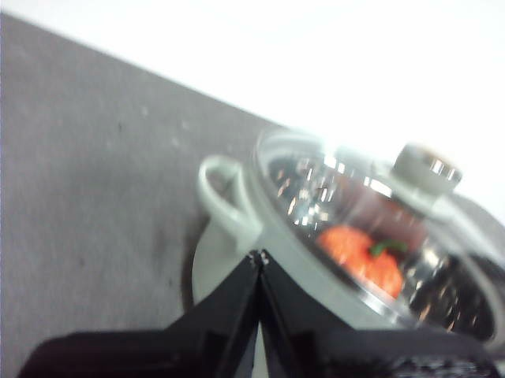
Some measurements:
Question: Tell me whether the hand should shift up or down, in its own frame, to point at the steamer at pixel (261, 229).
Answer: down

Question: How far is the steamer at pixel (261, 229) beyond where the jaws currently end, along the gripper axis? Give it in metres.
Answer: 0.083 m

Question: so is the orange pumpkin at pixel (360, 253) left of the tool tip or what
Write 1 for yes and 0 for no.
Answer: 0

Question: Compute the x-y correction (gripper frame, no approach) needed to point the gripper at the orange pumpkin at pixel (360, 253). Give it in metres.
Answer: right: 0.088 m and down: 0.089 m

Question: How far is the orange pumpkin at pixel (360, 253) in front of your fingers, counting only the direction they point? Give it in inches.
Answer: 6.1 in

